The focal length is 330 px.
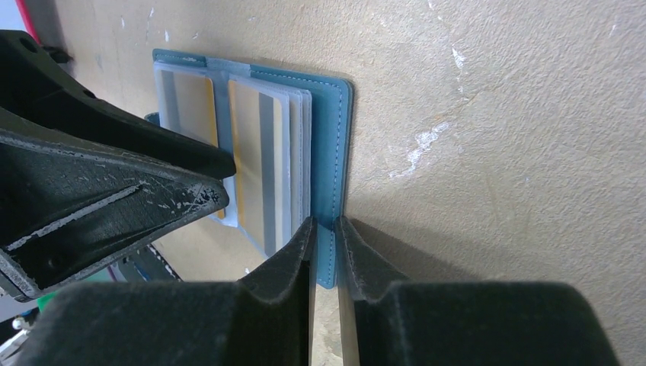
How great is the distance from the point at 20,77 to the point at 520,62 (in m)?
0.20

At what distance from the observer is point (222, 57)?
6.98 inches

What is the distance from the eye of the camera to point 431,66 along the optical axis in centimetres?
10.5

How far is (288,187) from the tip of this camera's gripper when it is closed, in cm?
2.3

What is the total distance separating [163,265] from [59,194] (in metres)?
0.25

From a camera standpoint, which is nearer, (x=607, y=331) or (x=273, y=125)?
(x=607, y=331)

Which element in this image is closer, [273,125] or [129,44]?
[273,125]

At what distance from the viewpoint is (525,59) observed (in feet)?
0.29

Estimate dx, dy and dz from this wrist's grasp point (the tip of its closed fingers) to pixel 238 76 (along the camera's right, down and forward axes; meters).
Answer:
(-0.043, -0.070, 0.012)

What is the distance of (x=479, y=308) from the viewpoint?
0.03 meters

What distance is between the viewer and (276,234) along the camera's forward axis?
0.559 feet

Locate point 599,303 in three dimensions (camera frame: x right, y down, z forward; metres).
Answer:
(0.077, 0.033, 0.093)

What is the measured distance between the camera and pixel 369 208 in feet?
0.46

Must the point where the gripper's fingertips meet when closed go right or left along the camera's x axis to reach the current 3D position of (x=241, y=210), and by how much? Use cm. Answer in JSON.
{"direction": "left", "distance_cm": 5.0}

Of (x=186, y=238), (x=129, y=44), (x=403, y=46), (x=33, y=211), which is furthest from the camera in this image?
(x=186, y=238)

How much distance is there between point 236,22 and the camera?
161 mm

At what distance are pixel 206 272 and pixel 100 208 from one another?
6.38 inches

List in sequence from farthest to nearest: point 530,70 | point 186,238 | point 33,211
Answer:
point 186,238 > point 33,211 > point 530,70

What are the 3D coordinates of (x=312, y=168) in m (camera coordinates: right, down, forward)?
(-0.007, -0.009, 0.149)

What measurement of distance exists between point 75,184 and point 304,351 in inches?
4.39

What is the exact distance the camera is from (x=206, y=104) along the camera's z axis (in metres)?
0.18

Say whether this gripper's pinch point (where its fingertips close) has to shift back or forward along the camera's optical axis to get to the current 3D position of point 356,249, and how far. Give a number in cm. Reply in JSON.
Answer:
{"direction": "back", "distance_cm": 4.8}

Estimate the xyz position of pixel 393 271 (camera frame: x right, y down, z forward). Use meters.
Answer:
(0.017, 0.021, 0.086)

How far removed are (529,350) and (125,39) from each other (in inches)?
12.35

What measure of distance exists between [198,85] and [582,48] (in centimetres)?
17.0

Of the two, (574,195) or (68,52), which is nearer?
(574,195)

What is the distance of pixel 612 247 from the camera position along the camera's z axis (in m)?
0.09
